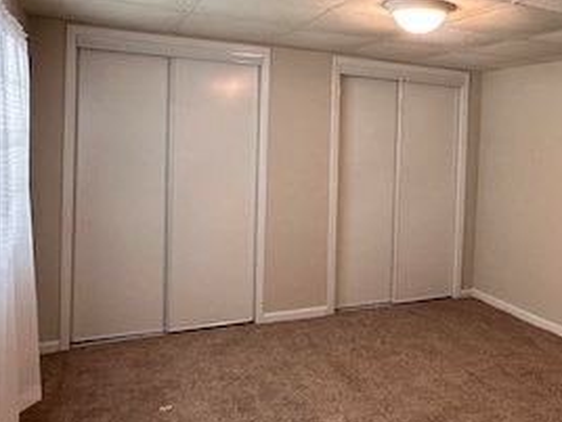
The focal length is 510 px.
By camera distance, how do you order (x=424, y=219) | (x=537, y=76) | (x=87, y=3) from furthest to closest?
1. (x=424, y=219)
2. (x=537, y=76)
3. (x=87, y=3)

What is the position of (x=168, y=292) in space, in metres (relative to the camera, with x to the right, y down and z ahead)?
(-0.79, 0.61, 4.37)

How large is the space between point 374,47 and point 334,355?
236 cm

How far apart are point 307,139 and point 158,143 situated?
3.80 ft

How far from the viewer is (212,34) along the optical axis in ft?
12.8

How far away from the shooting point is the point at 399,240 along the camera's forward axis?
15.9 ft

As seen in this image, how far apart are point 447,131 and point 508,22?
2.13m

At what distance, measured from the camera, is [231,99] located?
4.25 metres

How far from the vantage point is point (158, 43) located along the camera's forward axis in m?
3.98

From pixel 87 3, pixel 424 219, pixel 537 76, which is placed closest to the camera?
pixel 87 3

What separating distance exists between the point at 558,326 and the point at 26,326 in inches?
145

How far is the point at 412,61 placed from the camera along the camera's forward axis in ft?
14.6

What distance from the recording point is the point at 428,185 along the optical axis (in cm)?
482

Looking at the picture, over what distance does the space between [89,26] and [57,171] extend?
3.38 feet

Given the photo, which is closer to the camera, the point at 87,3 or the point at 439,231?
the point at 87,3

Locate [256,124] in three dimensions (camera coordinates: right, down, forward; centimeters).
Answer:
(-14, -73, 431)

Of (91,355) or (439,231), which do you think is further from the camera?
(439,231)

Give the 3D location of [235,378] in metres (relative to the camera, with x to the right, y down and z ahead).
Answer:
(-0.22, 1.05, 3.52)

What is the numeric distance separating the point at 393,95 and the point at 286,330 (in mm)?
2284

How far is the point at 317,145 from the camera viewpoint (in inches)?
174

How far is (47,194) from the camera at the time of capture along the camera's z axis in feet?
13.0

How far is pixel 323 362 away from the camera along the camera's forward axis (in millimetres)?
3689
